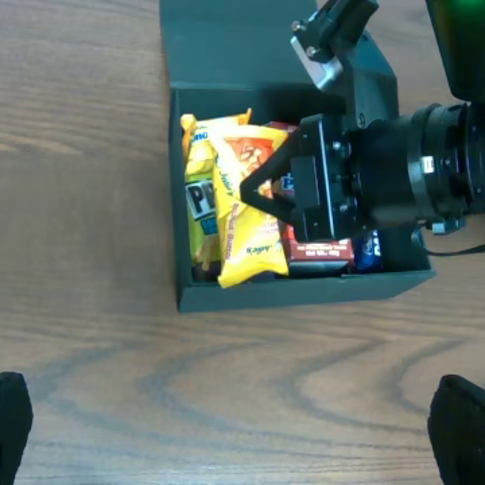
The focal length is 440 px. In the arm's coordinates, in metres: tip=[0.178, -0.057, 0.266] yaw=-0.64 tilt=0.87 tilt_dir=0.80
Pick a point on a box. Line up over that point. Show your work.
Box: at (233, 68)
Where the gripper would land: (168, 420)
Offset right in the image ≈ 0.038 m
Offset up in the image ≈ 0.309 m
Image right, in the arm's axes = (cos(yaw), sin(yaw)) = (cos(-0.64), sin(-0.64)) = (0.802, -0.597)
Image up, in the arm's axes = (-sin(yaw), cos(yaw)) = (0.597, 0.802)
Move = offset right × image right + offset up × image up = 0.038 × (0.802, -0.597) + 0.309 × (0.597, 0.802) = (0.215, 0.225) m
Target = tip + move = (0.178, -0.057) + (0.215, 0.225) = (0.393, 0.168) m
Distance to move = √(0.215² + 0.225²) = 0.311 m
Already lined up (within 0.02 m)? 0.311 ≥ 0.02, so no
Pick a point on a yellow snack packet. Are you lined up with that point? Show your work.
Yellow snack packet: at (245, 146)
Where the gripper would land: (168, 420)
Offset right in the image ≈ 0.050 m
Offset up in the image ≈ 0.221 m
Image right, in the arm's axes = (cos(yaw), sin(yaw)) = (cos(-0.64), sin(-0.64)) = (0.802, -0.597)
Image up, in the arm's axes = (-sin(yaw), cos(yaw)) = (0.597, 0.802)
Move = offset right × image right + offset up × image up = 0.050 × (0.802, -0.597) + 0.221 × (0.597, 0.802) = (0.172, 0.147) m
Target = tip + move = (0.178, -0.057) + (0.172, 0.147) = (0.350, 0.090) m
Distance to move = √(0.172² + 0.147²) = 0.226 m
Lined up (within 0.02 m)? 0.226 ≥ 0.02, so no
